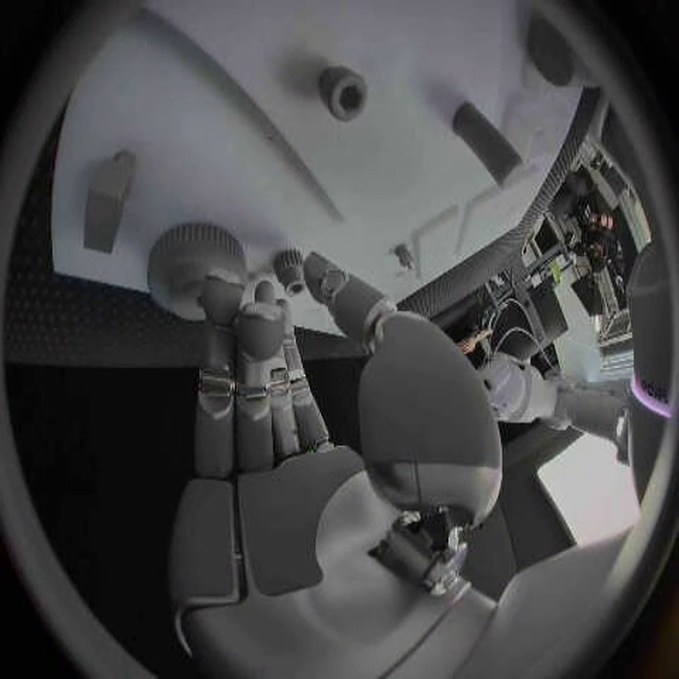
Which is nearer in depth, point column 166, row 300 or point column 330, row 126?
point column 330, row 126
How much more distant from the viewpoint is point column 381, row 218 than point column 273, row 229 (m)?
around 0.024 m
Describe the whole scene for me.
A grey robot hand with jointed fingers and a thumb is reaching toward a pale board or tabletop with several grey parts on it, including a ridged round piece, a nut-like piece with a hex hole and a cylinder. On the right there's a cluttered workspace with equipment and cables, plus part of a robot with a purple light. The view is through a round, fisheye-style lens with dark edges.
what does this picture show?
A robot hand reaching for small grey parts on a pale surface, with a cluttered workspace off to the right.
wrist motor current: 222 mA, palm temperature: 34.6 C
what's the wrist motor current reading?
222 mA
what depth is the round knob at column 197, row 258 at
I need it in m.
around 0.075 m
